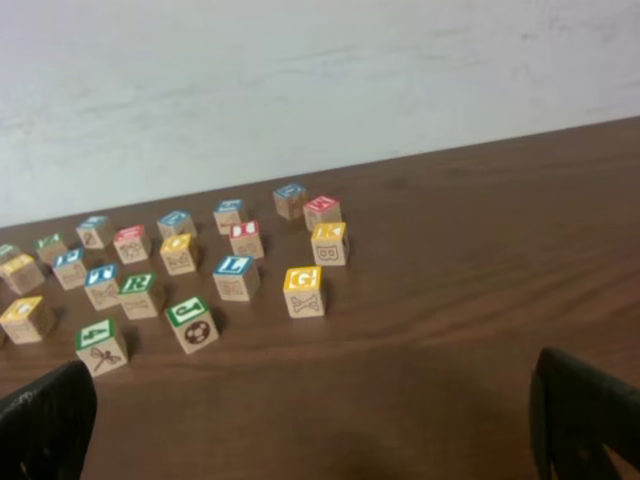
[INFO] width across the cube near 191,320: 2.9 centimetres
